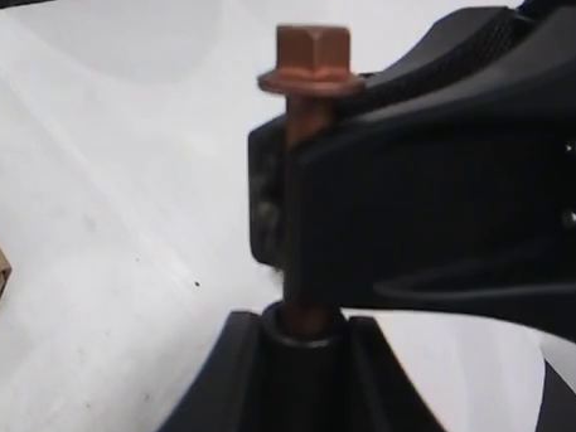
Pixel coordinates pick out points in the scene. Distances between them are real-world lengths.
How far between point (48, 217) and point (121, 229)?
43 mm

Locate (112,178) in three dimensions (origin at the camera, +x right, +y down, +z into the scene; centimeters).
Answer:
(-11.3, -2.5, 40.4)

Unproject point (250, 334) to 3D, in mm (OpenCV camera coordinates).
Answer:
(-6, 20, 108)

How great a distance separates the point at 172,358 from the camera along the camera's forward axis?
35.2cm

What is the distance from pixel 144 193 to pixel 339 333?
327 millimetres

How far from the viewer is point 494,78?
0.088m

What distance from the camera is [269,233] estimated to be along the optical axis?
0.315 feet

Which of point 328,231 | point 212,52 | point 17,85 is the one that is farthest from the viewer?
point 212,52

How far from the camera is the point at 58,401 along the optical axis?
0.304 m

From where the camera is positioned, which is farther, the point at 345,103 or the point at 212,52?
the point at 212,52

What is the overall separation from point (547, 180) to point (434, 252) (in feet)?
0.067

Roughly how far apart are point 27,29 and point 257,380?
0.417m

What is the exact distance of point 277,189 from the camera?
0.306 feet

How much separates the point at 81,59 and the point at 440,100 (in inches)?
16.59

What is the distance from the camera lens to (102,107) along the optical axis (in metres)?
0.438

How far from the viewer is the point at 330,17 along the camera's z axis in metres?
0.546

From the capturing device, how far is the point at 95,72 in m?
0.455

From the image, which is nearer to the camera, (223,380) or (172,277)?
(223,380)

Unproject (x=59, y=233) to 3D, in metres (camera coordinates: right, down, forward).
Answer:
(-0.130, 0.010, 0.358)

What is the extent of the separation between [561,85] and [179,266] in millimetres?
328

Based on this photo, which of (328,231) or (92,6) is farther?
(92,6)

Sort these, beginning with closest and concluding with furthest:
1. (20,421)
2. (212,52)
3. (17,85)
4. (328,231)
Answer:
(328,231) < (20,421) < (17,85) < (212,52)

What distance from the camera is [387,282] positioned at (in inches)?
3.51
